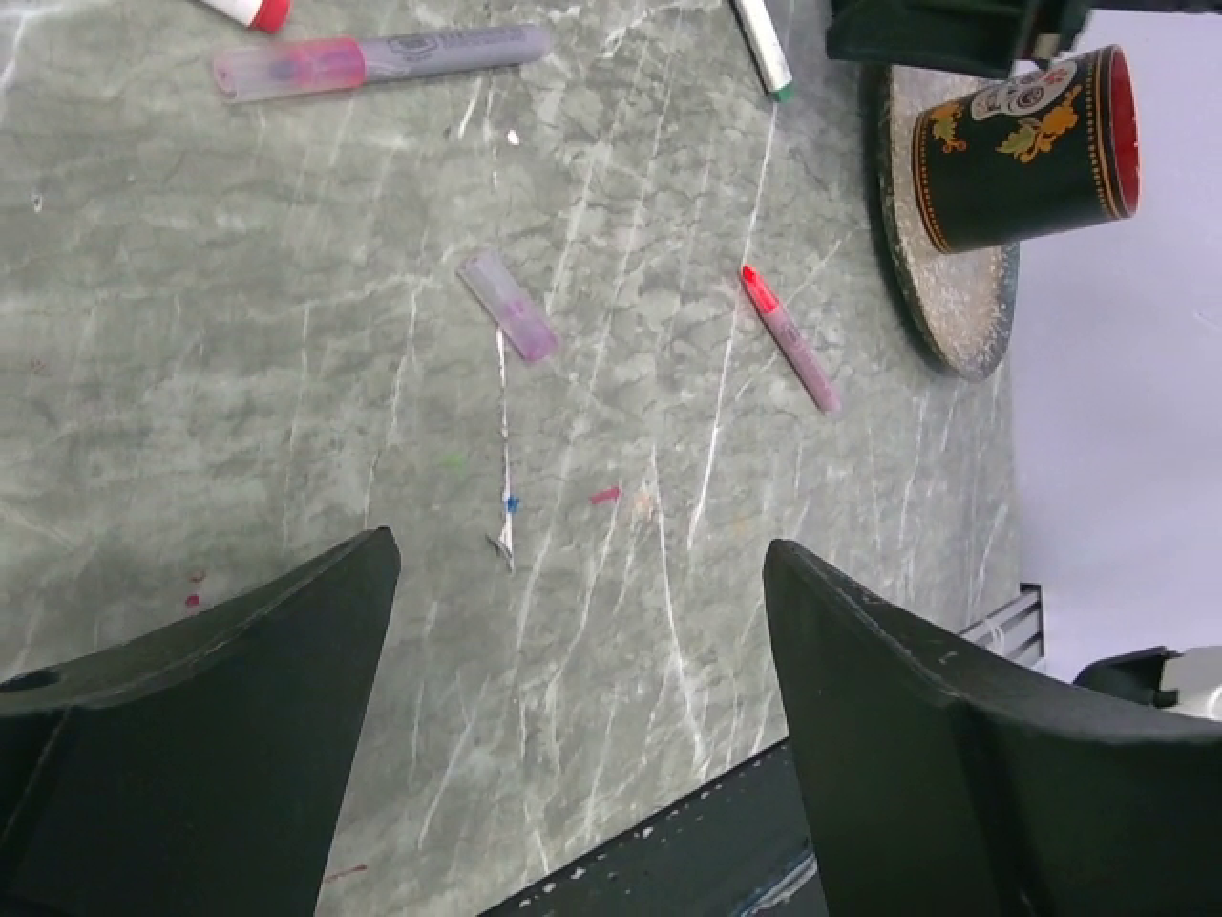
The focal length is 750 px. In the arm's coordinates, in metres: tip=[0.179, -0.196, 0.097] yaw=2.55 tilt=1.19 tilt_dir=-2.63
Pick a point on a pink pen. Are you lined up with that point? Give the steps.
Pink pen: at (778, 323)
Spot straight below the gripper: (351, 543)
Gap right in the image ≈ 0.212 m
Gap up in the image ≈ 0.106 m
Image right, in the arm's axes = (cos(yaw), sin(yaw)) = (cos(2.55), sin(2.55)) = (-0.830, 0.558)
Image up, in the arm's axes = (-sin(yaw), cos(yaw)) = (-0.558, -0.830)
Move = gap right × image right + gap up × image up = 0.212 × (-0.830, 0.558) + 0.106 × (-0.558, -0.830) = (-0.235, 0.030) m
Target = tip + move = (0.179, -0.196) + (-0.235, 0.030) = (-0.056, -0.166) m
Distance to move = √((-0.235)² + 0.030²) = 0.237 m
Lined up (within 0.02 m)? 0.237 ≥ 0.02, so no
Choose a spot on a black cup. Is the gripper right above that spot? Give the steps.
Black cup: at (1028, 157)
Spot straight below the gripper: (351, 543)
Gap right in the image ≈ 0.379 m
Gap up in the image ≈ 0.233 m
Image right, in the arm's axes = (cos(yaw), sin(yaw)) = (cos(2.55), sin(2.55)) = (-0.830, 0.558)
Image up, in the arm's axes = (-sin(yaw), cos(yaw)) = (-0.558, -0.830)
Move = gap right × image right + gap up × image up = 0.379 × (-0.830, 0.558) + 0.233 × (-0.558, -0.830) = (-0.445, 0.018) m
Target = tip + move = (0.179, -0.196) + (-0.445, 0.018) = (-0.266, -0.178) m
Distance to move = √((-0.445)² + 0.018²) = 0.445 m
Lined up (within 0.02 m)? 0.445 ≥ 0.02, so no
